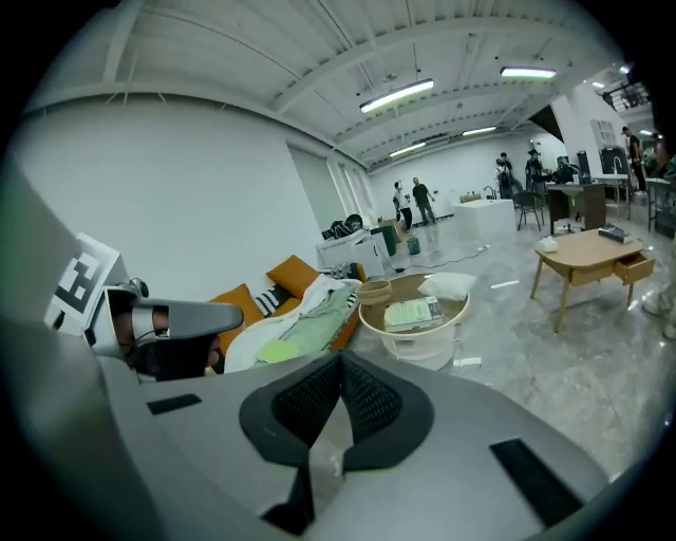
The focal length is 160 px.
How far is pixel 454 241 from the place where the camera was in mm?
2727

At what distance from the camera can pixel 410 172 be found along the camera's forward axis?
4.834m

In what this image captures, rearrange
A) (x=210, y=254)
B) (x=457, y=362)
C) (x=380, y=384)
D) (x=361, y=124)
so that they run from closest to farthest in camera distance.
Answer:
(x=380, y=384), (x=457, y=362), (x=210, y=254), (x=361, y=124)

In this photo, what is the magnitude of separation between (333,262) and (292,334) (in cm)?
124.7

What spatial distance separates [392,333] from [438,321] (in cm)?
19.2

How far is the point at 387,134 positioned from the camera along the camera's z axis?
3.463m

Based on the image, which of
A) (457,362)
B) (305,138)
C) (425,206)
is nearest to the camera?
(457,362)

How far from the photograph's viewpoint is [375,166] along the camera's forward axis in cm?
515.7

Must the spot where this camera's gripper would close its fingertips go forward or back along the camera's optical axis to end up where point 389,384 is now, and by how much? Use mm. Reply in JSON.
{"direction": "back", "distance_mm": 43}

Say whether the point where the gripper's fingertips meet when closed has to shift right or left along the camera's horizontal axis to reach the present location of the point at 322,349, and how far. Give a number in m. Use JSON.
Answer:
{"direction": "left", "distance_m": 0.101}

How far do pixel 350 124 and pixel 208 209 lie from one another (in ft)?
10.964

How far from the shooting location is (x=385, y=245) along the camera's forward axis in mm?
2326

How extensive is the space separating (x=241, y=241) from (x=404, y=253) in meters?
2.889

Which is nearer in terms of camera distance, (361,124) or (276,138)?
(276,138)

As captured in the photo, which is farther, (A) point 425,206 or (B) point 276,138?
(A) point 425,206

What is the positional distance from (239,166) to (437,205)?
18.957 feet

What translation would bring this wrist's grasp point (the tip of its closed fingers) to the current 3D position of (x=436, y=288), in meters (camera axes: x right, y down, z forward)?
(0.464, 0.034, 0.594)

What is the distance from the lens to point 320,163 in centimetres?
311.8

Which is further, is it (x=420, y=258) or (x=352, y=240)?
(x=420, y=258)

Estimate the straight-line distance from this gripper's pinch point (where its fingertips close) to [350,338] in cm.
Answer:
135.8

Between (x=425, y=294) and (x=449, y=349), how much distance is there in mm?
348

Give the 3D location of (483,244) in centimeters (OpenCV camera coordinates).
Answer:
(228.8, -42.9, 206.4)

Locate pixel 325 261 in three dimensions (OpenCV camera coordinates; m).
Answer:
(-0.221, -0.127, 2.112)

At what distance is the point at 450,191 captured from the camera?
4497 millimetres

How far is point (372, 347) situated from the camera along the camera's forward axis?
116.7 cm

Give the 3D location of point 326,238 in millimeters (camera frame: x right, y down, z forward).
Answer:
(-241, -511, 2439)

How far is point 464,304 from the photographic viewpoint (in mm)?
594
